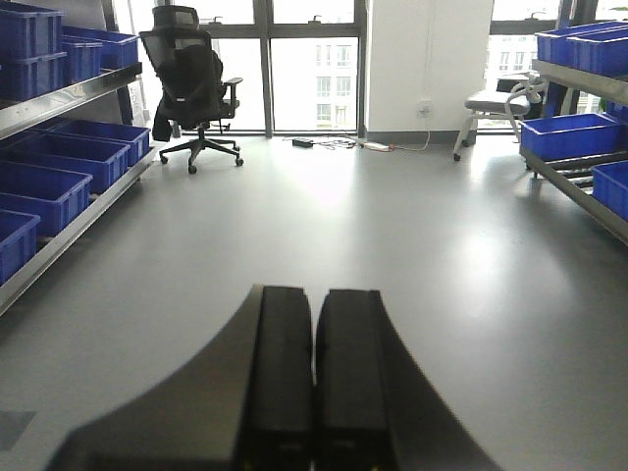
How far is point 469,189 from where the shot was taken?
2940 millimetres

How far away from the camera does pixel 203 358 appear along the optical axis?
0.287 ft

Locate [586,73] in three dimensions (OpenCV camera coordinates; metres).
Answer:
(1.339, -0.664, 2.308)

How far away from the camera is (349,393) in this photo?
8.1cm

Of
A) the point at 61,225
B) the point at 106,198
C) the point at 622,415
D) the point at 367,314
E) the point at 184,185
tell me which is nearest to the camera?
the point at 367,314

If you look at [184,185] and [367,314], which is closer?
[367,314]

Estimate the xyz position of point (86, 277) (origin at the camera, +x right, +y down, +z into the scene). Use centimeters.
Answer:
(-93.8, 27.7, 213.5)

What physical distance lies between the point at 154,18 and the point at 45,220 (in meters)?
1.849

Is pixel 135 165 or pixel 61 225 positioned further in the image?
pixel 135 165

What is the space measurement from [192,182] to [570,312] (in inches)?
92.82

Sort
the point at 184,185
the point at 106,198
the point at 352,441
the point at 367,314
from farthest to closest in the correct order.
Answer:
the point at 184,185, the point at 106,198, the point at 367,314, the point at 352,441

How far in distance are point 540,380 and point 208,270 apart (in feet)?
4.421

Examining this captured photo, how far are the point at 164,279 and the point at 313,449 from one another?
2.118 metres

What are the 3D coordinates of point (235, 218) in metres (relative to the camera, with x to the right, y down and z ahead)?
(-0.372, 0.025, 2.696)

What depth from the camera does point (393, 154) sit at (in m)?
3.693

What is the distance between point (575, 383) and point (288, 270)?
1131mm

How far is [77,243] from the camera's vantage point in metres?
2.441

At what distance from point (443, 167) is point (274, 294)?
341.8 cm

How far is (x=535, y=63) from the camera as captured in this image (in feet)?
9.549

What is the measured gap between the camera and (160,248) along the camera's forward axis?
2368mm

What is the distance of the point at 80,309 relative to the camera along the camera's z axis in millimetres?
1900

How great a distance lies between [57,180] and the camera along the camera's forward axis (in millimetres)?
2280

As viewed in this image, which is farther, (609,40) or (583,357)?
(609,40)
